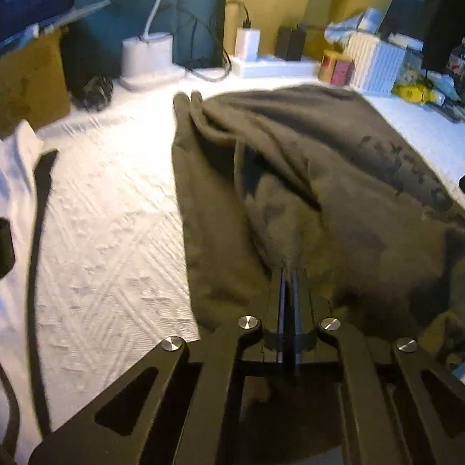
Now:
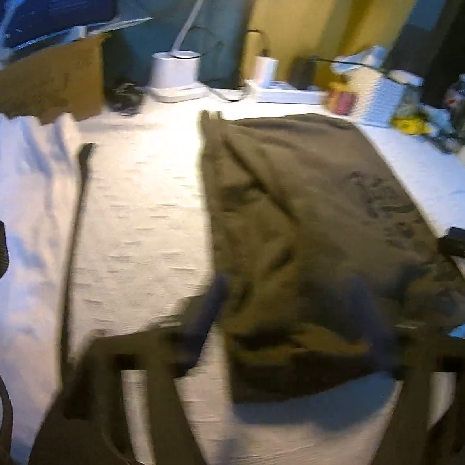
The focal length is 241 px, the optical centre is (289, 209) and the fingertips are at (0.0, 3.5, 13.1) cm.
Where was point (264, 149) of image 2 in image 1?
[260, 122]
